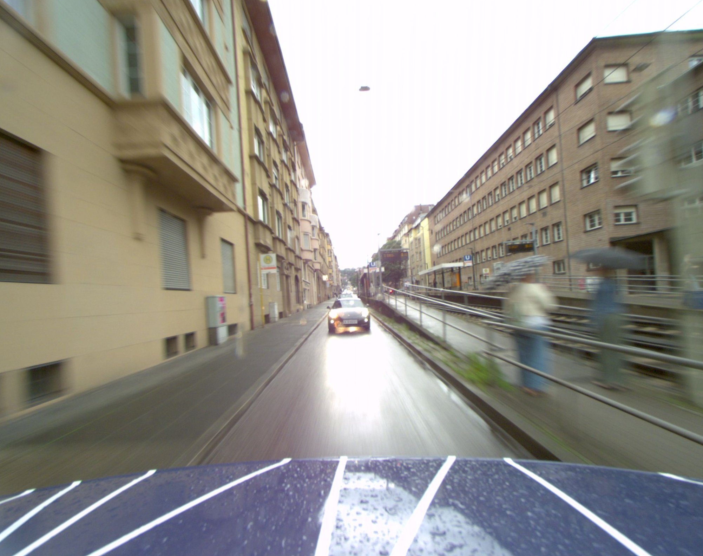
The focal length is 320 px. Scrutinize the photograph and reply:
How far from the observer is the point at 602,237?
2379cm

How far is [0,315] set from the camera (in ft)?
12.6

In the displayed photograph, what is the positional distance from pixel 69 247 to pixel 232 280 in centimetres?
737

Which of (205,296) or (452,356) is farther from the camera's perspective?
(205,296)

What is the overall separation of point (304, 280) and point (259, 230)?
17.3m

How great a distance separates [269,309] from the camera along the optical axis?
1730 cm

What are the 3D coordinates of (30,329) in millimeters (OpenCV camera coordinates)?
(-4350, 706, 4195)

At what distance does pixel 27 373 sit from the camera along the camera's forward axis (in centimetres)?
410

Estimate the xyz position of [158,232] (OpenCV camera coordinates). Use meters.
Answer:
(-4.66, -1.08, 7.69)

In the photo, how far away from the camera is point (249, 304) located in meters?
13.8

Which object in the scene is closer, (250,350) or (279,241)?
(250,350)

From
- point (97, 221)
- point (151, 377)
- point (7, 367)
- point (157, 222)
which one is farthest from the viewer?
point (157, 222)

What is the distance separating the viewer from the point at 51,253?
4.66 metres

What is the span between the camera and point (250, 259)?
14656mm

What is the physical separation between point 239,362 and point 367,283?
26.9m

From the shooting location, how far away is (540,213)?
31.0 m

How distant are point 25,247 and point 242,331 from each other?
8681 mm

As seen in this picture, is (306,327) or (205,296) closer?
(205,296)

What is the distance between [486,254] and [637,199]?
42.0 m

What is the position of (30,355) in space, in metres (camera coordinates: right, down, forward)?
(-4.32, 1.05, 4.15)

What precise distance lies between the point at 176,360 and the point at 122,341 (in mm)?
2040

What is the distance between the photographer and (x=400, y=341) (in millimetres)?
9632

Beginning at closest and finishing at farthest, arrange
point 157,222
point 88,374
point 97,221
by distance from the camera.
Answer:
point 88,374, point 97,221, point 157,222
